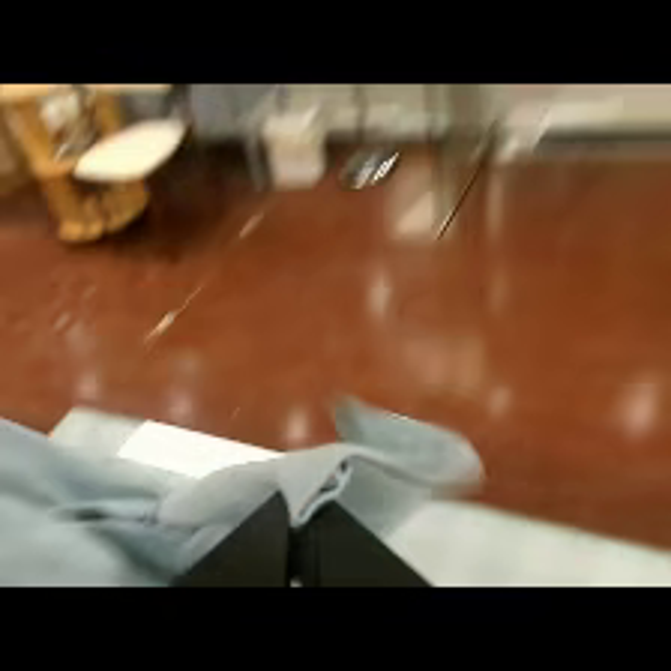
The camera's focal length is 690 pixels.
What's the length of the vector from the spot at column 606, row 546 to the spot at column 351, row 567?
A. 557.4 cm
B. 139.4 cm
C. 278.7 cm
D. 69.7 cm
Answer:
D.
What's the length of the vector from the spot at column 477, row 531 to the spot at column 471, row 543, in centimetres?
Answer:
1.7 cm.
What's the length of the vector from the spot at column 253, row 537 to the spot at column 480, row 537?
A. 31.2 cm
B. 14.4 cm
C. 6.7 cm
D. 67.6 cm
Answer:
D.
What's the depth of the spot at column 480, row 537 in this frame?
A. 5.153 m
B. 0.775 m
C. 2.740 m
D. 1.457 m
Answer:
B.
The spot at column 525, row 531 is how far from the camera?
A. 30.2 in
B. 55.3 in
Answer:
A.
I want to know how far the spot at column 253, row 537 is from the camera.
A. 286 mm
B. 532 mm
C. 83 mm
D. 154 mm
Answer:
D.
